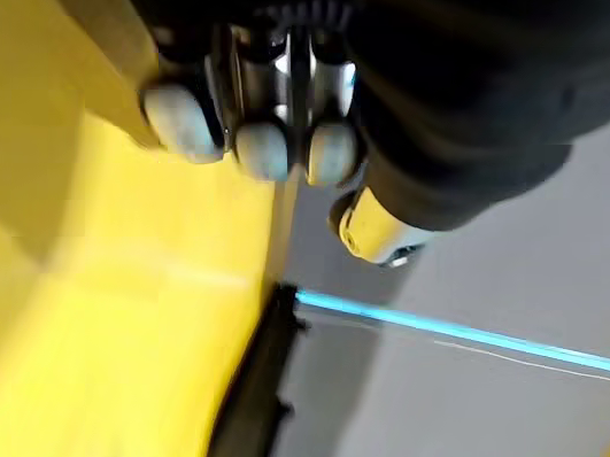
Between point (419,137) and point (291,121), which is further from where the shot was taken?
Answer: point (291,121)
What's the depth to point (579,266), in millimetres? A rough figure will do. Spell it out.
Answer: seven hundred eighty-four millimetres
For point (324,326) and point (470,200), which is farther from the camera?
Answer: point (324,326)
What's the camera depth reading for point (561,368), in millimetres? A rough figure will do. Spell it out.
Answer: eight hundred ninety-four millimetres
